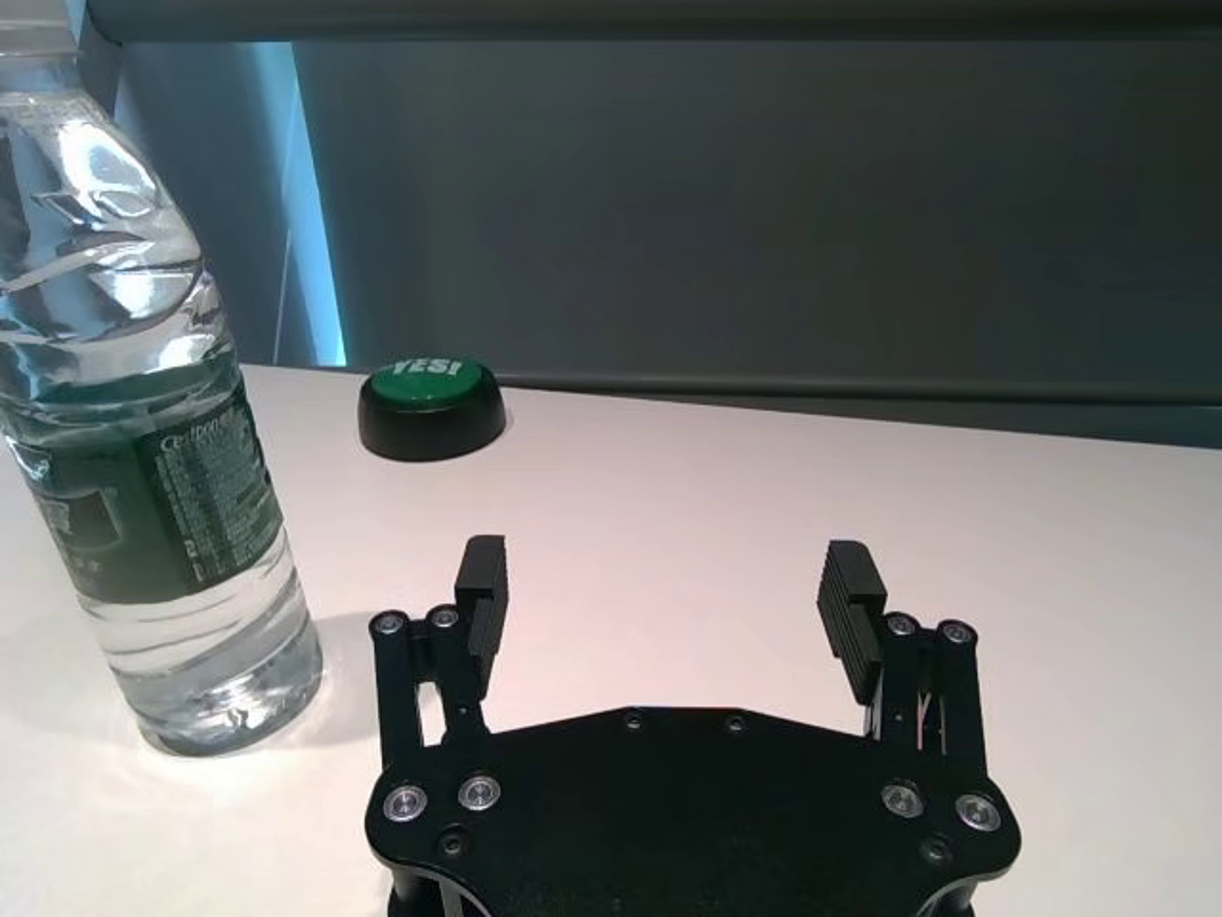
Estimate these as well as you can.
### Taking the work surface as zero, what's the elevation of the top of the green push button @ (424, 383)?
3.9 cm

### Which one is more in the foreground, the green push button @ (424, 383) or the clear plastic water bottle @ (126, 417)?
The clear plastic water bottle

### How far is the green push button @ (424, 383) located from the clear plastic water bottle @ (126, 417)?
23.8 cm

